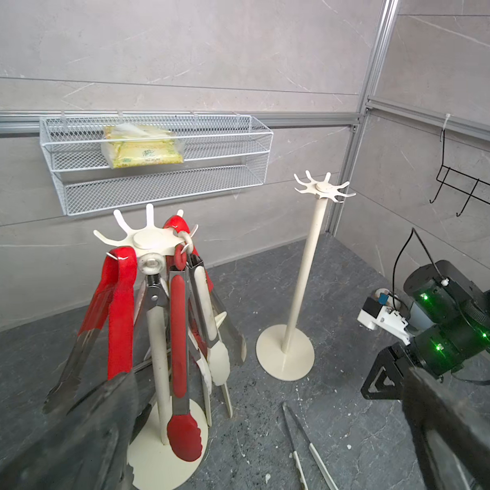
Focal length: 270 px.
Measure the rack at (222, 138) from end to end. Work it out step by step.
Actual size ≈ 43.0 cm
Edge pixels: (48, 167), (272, 131)
Size in the image = sqrt((272 - 48)^2 + (167 - 131)^2) = 227 px
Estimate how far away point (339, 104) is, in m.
0.864
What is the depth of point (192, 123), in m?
0.629
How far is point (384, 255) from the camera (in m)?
0.971
